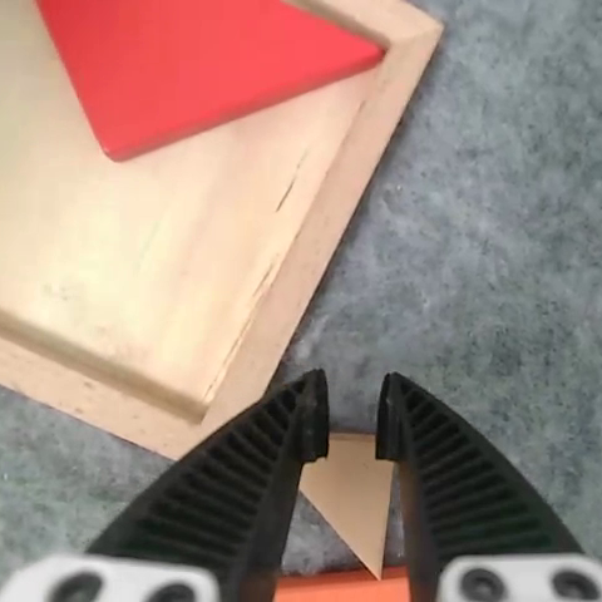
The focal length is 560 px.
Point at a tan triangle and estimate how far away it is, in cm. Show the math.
Pixel: (351, 482)
Opposite edges: (308, 499), (388, 508)
Size in pixels = sqrt((388 - 308)^2 + (508 - 499)^2) = 81 px
True size: about 2.0 cm
Distance = focal length * true size / size in pixels = 560 * 2.0 / 81 = 13.8 cm
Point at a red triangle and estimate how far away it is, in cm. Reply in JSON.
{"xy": [186, 64], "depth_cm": 13.1}
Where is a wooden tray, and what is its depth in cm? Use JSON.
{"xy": [148, 277], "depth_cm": 13.9}
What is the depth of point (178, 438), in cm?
13.3
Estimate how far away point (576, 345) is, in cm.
15.4
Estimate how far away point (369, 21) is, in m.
0.14
